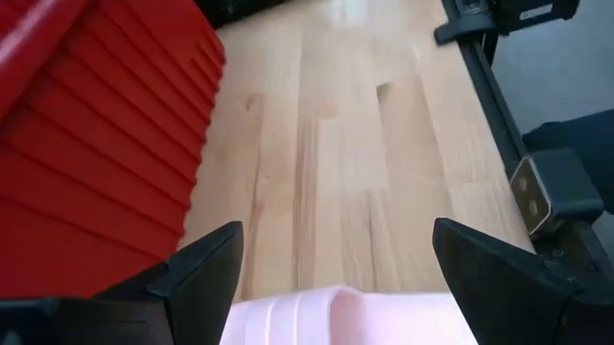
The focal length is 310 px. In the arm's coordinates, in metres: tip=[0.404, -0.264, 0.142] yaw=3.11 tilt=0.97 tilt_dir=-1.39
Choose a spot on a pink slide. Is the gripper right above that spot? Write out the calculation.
Pink slide: at (350, 317)
Going straight down, the gripper lands at: (379, 302)
Gap right in the image ≈ -0.020 m
Gap up in the image ≈ -0.010 m
Image right, in the arm's axes = (cos(yaw), sin(yaw)) = (cos(3.11), sin(3.11)) = (-1.000, 0.032)
Image up, in the arm's axes = (-sin(yaw), cos(yaw)) = (-0.032, -1.000)
Move = gap right × image right + gap up × image up = -0.020 × (-1.000, 0.032) + (-0.010) × (-0.032, -1.000) = (0.020, 0.009) m
Target = tip + move = (0.404, -0.264) + (0.020, 0.009) = (0.424, -0.255) m
Length of the move = √(0.020² + 0.009²) = 0.022 m
Lined up (within 0.02 m)? 0.022 ≥ 0.02, so no
